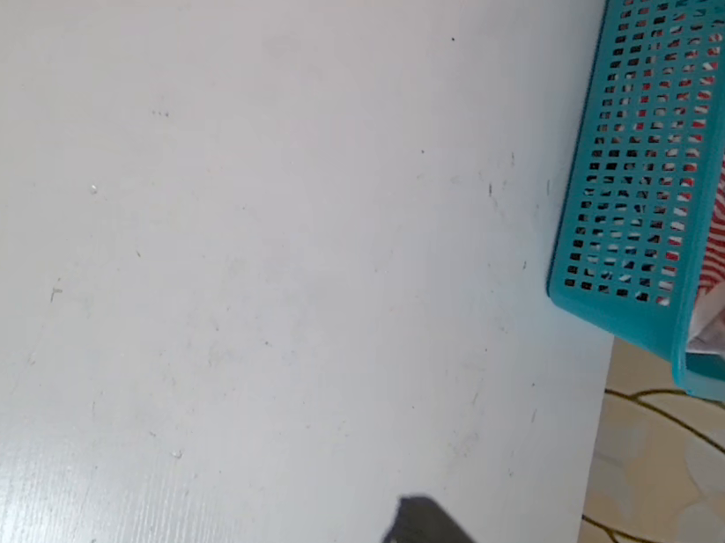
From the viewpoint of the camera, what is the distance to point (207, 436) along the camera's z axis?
0.996 feet

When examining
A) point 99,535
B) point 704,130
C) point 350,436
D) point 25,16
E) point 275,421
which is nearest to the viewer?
point 25,16

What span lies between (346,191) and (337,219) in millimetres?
17

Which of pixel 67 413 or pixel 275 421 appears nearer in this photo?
pixel 67 413

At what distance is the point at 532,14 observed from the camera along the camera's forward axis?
1.626 ft

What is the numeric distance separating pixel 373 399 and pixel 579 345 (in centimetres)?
33.1

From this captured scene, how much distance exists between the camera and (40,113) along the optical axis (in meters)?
0.20

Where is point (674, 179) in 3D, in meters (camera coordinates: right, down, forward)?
(0.221, -0.070, 0.536)

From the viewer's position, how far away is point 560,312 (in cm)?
63.2

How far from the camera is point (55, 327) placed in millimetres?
222

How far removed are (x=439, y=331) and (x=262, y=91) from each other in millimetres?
236

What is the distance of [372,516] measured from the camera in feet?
1.44

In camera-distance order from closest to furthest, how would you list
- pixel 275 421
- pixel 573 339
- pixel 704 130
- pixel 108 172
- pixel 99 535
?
1. pixel 108 172
2. pixel 99 535
3. pixel 275 421
4. pixel 704 130
5. pixel 573 339

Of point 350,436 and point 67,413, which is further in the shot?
point 350,436

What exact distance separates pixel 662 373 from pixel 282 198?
0.61 metres

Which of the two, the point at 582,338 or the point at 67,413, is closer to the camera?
the point at 67,413

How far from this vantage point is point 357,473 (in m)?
0.41

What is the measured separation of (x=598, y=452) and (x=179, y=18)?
0.73m

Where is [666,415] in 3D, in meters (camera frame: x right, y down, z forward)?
(0.304, 0.138, 0.793)

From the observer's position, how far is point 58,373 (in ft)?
0.74

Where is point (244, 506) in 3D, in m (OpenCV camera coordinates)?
(-0.067, 0.120, 0.334)

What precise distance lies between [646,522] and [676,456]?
0.08 meters

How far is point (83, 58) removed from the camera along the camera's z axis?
0.683 ft
